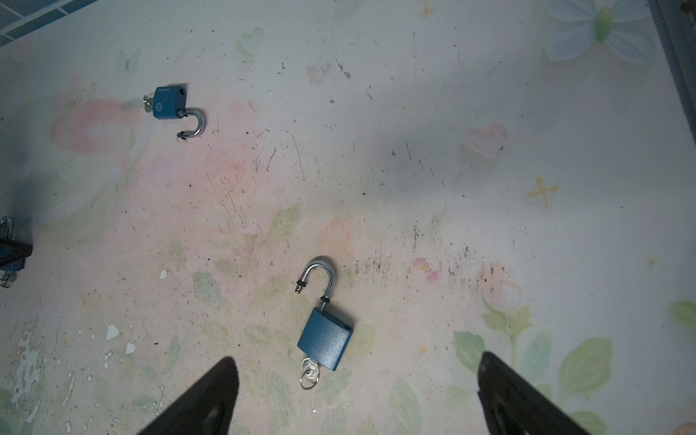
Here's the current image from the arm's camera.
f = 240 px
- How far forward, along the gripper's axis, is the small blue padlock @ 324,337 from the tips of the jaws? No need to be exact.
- Estimated 10 centimetres.
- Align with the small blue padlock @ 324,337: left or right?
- Pretty sure it's left.
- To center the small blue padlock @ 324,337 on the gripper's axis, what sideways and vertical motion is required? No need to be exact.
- Move 3 centimetres to the left and 11 centimetres down.
